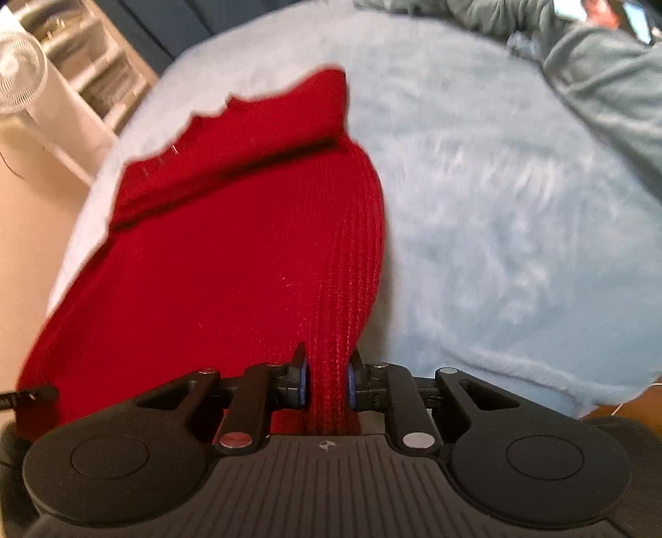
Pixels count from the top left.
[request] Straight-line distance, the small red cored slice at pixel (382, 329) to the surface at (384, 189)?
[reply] No small red cored slice visible
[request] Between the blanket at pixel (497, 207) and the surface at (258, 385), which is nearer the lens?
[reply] The surface at (258, 385)
